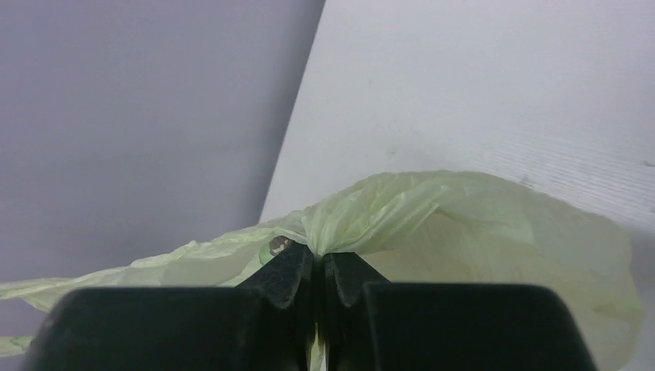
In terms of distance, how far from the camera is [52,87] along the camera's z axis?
0.514m

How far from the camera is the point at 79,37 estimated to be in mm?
512

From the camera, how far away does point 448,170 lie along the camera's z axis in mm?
450

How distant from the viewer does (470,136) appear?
43.1 cm

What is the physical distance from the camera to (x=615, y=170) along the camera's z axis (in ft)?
1.059

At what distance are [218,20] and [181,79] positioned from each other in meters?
0.130

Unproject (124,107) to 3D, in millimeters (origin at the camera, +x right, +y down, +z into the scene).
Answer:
(-351, -135, 583)

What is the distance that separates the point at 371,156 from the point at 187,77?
1.233ft

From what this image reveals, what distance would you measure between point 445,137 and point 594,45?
7.10 inches

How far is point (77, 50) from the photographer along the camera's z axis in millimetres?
516

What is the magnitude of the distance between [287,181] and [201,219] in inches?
8.73

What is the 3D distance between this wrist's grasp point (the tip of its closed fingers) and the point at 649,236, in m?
0.337

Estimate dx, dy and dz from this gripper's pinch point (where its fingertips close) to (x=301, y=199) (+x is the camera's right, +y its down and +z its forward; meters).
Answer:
(-0.043, 0.010, 0.520)

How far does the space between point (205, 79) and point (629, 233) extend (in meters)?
0.665

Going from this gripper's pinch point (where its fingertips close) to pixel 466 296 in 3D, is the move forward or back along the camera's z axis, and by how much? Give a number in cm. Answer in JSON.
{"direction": "back", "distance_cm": 11.7}

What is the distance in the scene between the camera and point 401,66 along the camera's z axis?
520mm

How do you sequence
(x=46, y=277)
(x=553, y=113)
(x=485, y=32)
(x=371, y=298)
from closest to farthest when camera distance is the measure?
(x=371, y=298) → (x=553, y=113) → (x=485, y=32) → (x=46, y=277)

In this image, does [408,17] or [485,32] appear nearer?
[485,32]

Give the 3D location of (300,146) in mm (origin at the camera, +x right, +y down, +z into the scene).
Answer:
(-49, -79, 687)

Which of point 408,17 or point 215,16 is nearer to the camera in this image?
point 408,17

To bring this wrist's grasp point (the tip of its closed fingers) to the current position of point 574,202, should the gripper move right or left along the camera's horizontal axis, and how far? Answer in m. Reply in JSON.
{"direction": "right", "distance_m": 0.262}

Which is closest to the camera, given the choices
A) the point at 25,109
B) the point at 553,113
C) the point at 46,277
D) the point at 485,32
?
the point at 553,113

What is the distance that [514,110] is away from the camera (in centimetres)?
39.5

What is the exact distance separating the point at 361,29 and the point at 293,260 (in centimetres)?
57.9

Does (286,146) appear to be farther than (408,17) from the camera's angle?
Yes

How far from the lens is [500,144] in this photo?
40.3 centimetres

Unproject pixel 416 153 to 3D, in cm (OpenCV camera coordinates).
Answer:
(13.3, -4.6, 48.7)
